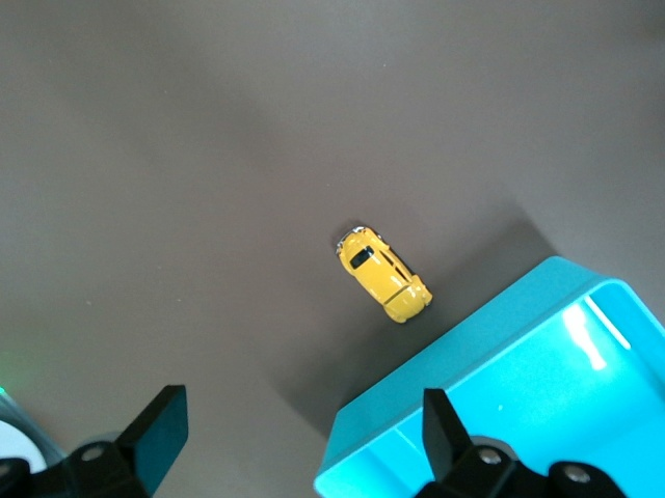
Query: Would you say the yellow beetle car is narrower than 0.021 m? (Y/N)
Result: N
Query: Judging by the photo, is the yellow beetle car more to the left or more to the right than the turquoise bin at (553,372)?
Result: left
Query: In the image, is the turquoise bin at (553,372) up or down from the yellow beetle car?
Result: down
